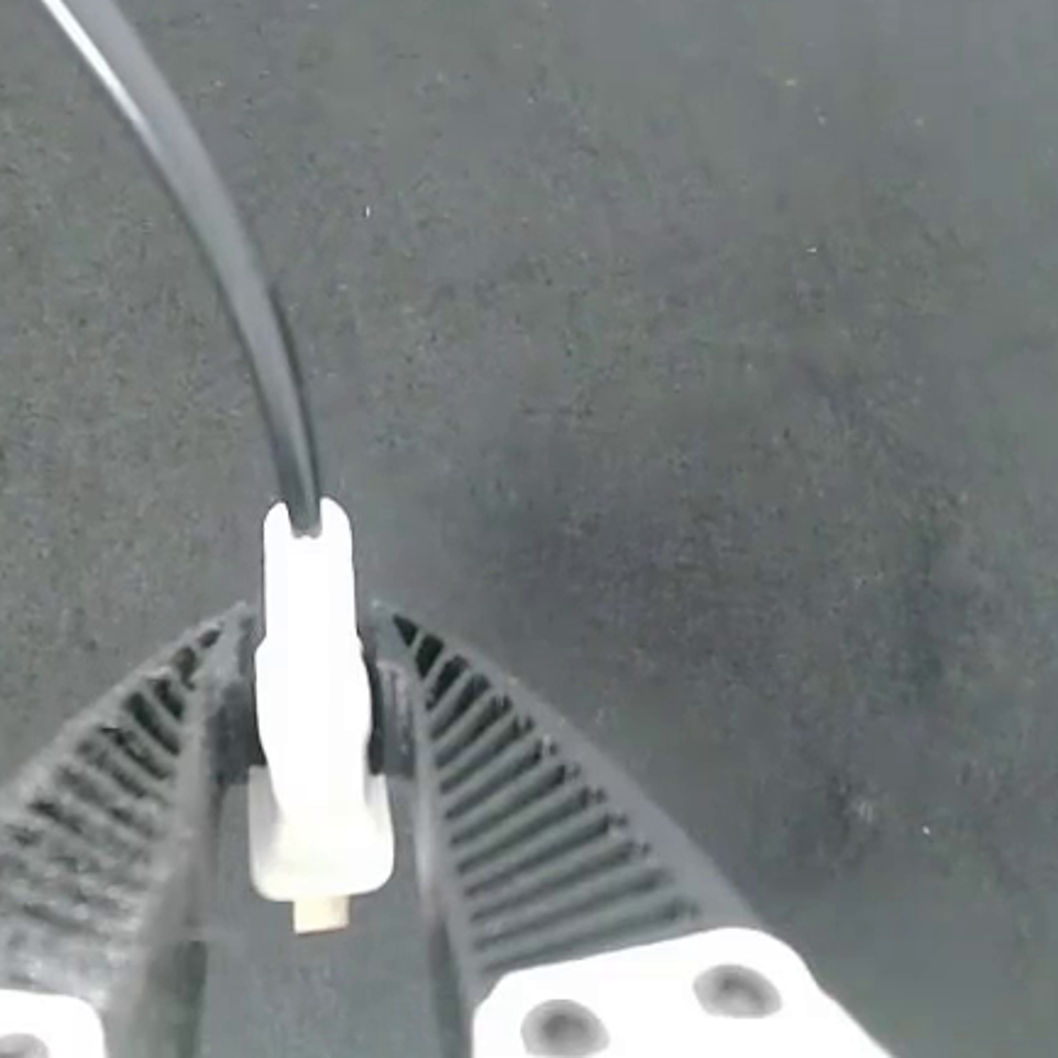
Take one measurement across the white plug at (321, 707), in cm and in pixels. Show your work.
Actual span ≈ 4.8 cm
Opposite edges: (321, 511), (321, 927)
Span in the image = 927 − 511 = 416 px
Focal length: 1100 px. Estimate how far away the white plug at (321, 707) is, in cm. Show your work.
Depth = focal length × actual span / span in the image = 1100 × 4.8 / 416 = 12.7 cm
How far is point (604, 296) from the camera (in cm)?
23.3
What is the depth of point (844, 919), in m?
0.209
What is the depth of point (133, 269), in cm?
22.1
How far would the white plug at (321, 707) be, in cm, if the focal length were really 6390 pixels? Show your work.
Depth = focal length × actual span / span in the image = 6390 × 4.8 / 416 = 73.7 cm
